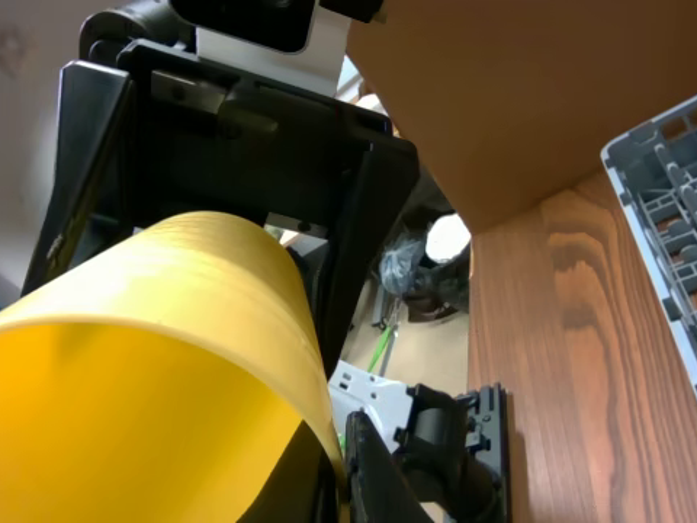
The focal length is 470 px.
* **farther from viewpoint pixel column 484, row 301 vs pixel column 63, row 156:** pixel column 484, row 301
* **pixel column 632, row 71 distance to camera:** 28.5 inches
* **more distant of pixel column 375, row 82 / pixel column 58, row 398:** pixel column 375, row 82
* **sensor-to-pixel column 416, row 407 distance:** 17.3 inches
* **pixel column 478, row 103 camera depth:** 31.7 inches
